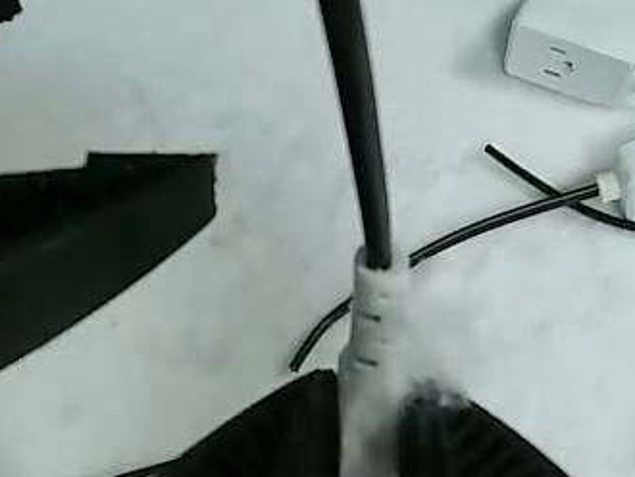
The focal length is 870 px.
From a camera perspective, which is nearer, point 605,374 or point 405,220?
point 605,374

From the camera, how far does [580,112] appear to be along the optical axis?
13.12 inches

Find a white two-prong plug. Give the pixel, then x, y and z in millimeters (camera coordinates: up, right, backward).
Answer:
(368, 314), at (-11, 7, -126)

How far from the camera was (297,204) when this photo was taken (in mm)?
335

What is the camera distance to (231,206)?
1.110 feet

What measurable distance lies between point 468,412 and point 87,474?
19.8cm

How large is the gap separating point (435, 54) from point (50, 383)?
0.648 feet

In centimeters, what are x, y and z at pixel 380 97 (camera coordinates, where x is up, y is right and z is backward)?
(5.7, 2.6, -35.7)

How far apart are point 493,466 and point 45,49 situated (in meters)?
0.339

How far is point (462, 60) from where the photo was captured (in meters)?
0.361

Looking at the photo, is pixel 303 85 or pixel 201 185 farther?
pixel 303 85

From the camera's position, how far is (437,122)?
345 mm

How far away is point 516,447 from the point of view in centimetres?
11.5

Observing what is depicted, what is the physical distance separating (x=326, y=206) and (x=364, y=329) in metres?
0.207

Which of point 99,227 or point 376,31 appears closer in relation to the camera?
point 99,227

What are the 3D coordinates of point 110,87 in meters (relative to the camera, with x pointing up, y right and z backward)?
(0.063, -0.087, -0.381)

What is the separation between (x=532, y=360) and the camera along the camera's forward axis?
0.287 metres

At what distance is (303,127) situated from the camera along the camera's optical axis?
355mm
